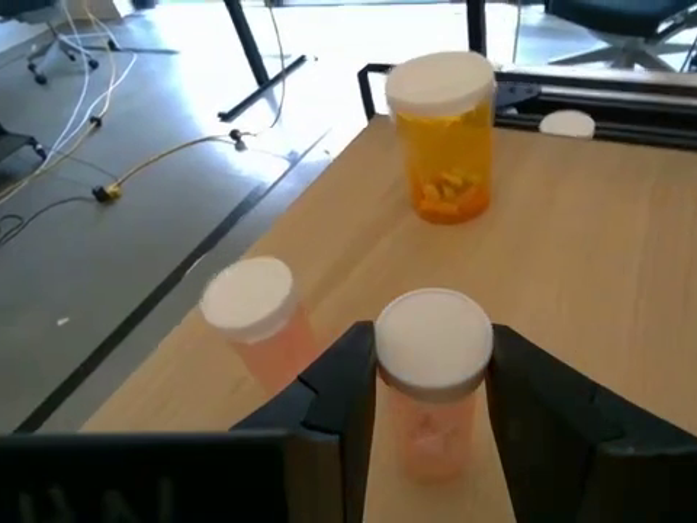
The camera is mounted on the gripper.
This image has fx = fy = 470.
In terms of distance from the camera, by what margin does the point at (x=71, y=189) exceed the point at (x=436, y=324)?
Answer:
253.4 cm.
I wonder if the white cap at (x=433, y=342) is further away from the camera than the point at (x=632, y=331). (yes/no)
If something is missing from the image, reply "absent".
Answer:
No.
Depth ordering question: the point at (x=45, y=177) in front of the orange bottle at (x=447, y=138) relative to the camera? (yes/no)
If something is missing from the image, reply "absent".
Answer:
No.
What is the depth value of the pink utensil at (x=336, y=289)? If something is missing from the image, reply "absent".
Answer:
absent
